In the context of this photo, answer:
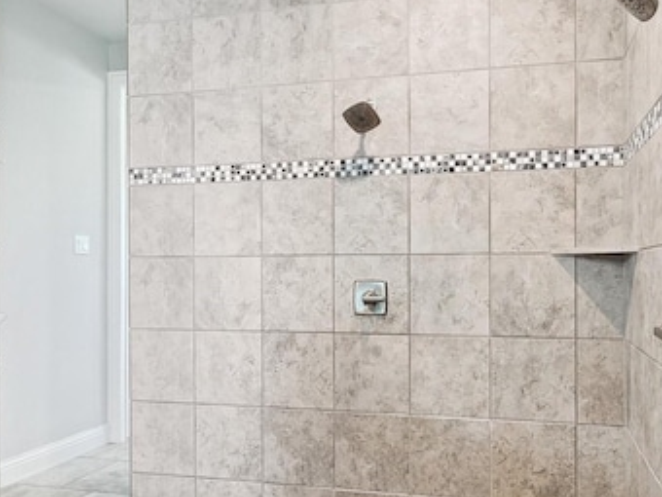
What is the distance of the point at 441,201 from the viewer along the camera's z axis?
7.46ft

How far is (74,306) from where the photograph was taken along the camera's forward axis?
3.78m

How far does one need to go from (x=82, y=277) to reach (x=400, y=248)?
2.39 metres

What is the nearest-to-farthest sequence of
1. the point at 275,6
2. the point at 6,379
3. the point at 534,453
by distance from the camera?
the point at 534,453
the point at 275,6
the point at 6,379

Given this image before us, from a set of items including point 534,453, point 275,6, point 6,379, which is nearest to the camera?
point 534,453

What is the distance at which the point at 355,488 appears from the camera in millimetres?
2320

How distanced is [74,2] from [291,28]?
1.74m

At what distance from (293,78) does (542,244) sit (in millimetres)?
1265

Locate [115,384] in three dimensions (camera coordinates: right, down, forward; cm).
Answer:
(-140, 93, 400)

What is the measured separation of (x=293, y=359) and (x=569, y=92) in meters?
1.56

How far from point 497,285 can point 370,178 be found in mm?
683

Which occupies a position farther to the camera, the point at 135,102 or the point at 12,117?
the point at 12,117

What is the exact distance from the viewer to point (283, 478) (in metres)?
2.44

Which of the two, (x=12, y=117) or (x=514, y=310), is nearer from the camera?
(x=514, y=310)

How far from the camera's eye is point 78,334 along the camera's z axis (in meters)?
3.81

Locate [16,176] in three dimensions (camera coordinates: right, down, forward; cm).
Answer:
(-167, -37, 343)

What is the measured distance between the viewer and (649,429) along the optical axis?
5.08 ft

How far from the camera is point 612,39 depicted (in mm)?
2076

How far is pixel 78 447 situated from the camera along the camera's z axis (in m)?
3.72

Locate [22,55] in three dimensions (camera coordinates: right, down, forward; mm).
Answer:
(-1647, -1036, 3497)

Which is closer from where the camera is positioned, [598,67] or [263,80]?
[598,67]

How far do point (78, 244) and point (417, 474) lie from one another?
264cm

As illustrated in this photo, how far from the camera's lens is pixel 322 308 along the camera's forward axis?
7.98ft
